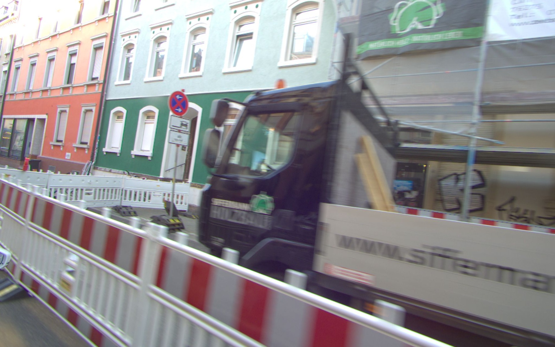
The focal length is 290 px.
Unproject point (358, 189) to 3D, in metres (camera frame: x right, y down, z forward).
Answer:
(0.77, 0.08, 2.76)

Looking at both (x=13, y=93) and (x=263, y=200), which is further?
(x=13, y=93)

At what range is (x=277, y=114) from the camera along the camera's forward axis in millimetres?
3122

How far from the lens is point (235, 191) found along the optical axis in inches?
118

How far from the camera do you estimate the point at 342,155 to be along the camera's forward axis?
2.38 meters

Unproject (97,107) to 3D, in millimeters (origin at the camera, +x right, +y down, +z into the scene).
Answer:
(-9267, -3625, 14565)

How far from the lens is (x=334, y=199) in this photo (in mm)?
2326

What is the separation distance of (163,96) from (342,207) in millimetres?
11409

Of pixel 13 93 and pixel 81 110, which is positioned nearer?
pixel 81 110

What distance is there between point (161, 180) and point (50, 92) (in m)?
12.5

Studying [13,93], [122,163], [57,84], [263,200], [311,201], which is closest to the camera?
[311,201]

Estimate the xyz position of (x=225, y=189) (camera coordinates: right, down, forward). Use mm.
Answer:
(-566, 87, 3056)

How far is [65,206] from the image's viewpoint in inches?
312

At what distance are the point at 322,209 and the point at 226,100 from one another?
145cm

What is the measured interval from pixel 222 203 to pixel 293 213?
90 centimetres

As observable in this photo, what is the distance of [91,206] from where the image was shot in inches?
337

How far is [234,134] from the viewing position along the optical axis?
10.2ft

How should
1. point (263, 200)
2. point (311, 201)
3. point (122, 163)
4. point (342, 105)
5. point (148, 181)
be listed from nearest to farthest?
point (342, 105) < point (311, 201) < point (263, 200) < point (148, 181) < point (122, 163)

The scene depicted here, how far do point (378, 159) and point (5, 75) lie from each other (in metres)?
31.1

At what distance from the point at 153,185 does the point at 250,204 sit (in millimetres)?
8008

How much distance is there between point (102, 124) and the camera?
14.1 m

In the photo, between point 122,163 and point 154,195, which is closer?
point 154,195

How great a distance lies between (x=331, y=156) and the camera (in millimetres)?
2278
